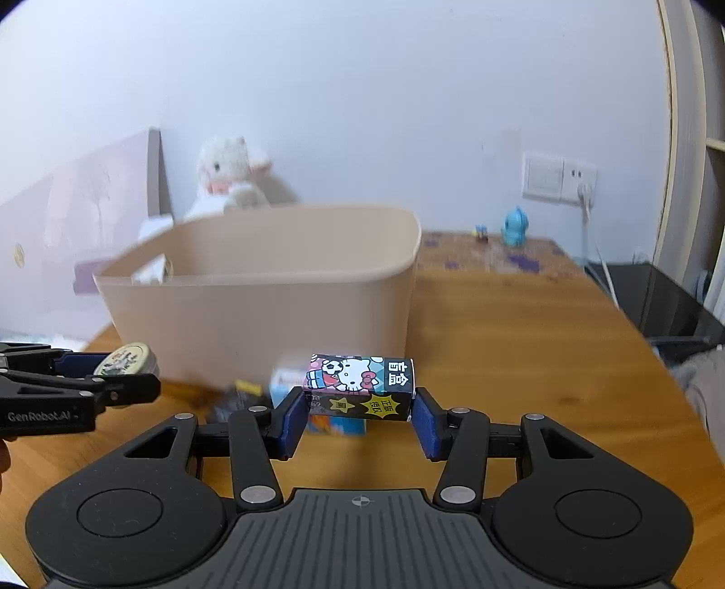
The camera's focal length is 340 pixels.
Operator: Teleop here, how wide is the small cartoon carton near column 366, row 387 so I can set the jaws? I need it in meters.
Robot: approximately 0.026 m
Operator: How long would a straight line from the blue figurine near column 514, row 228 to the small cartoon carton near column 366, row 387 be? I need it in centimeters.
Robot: approximately 55.3 cm
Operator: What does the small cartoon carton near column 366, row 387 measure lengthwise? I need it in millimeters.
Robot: approximately 44 mm
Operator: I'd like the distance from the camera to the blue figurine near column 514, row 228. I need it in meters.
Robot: approximately 0.566 m
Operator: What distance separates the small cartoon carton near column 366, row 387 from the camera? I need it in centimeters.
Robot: approximately 13.2 cm
